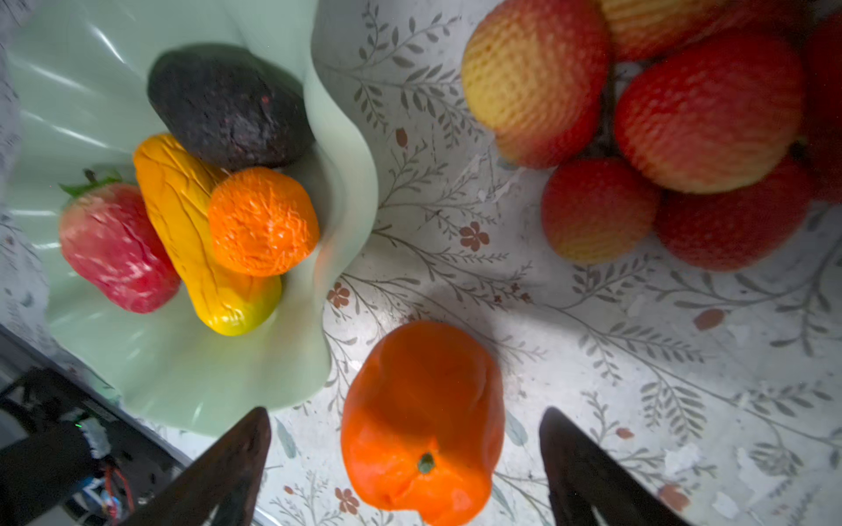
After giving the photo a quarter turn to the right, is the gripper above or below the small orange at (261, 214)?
Below.

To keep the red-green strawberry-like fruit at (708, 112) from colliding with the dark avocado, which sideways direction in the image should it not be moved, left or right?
Left.

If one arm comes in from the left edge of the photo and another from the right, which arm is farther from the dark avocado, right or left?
Right.

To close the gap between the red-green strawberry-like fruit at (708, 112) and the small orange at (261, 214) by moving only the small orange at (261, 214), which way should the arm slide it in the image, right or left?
Right.

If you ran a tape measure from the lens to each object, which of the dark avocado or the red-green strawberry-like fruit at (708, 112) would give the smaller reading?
The red-green strawberry-like fruit.

